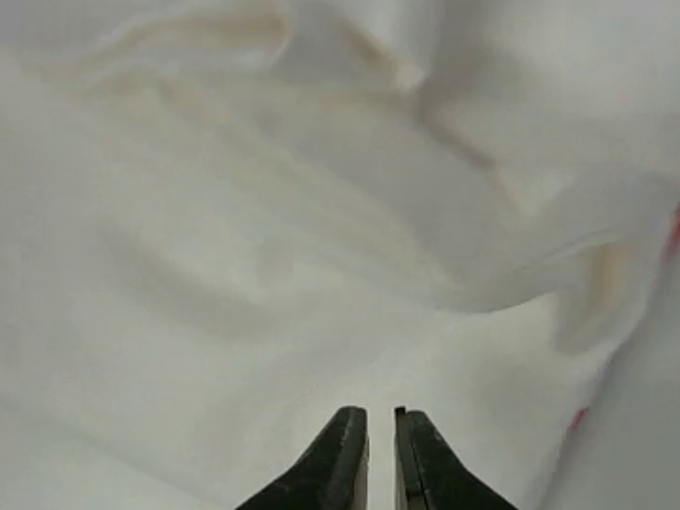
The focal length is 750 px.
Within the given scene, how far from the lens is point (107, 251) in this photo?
24.9 cm

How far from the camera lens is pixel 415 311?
0.22m

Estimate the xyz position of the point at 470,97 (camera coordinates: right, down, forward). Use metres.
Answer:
(0.034, -0.040, 0.196)

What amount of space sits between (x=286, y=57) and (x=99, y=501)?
0.20 meters

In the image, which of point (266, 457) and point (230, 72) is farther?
point (266, 457)

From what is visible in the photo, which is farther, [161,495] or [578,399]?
[161,495]

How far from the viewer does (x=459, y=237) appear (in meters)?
0.21

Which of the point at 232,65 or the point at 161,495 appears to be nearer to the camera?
the point at 232,65

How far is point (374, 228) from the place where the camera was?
0.22m

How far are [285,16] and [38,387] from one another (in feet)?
0.56

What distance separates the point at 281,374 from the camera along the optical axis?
0.25 m

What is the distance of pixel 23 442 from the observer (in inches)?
11.69

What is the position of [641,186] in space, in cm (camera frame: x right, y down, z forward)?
(7.8, -1.8, 19.0)

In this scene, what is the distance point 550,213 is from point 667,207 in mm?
30

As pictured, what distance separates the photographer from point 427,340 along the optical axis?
0.741 feet

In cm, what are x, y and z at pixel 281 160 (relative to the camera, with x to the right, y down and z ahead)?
(-1.6, -2.7, 21.8)

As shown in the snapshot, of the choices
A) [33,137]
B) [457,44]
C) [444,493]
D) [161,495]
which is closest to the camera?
[444,493]

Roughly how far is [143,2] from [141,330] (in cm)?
10.5

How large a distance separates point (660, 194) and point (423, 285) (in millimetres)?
69

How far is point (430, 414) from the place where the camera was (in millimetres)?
236

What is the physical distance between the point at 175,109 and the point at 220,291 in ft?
0.19

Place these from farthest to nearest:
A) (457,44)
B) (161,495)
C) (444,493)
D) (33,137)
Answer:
(161,495), (33,137), (457,44), (444,493)

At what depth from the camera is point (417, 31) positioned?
194 millimetres
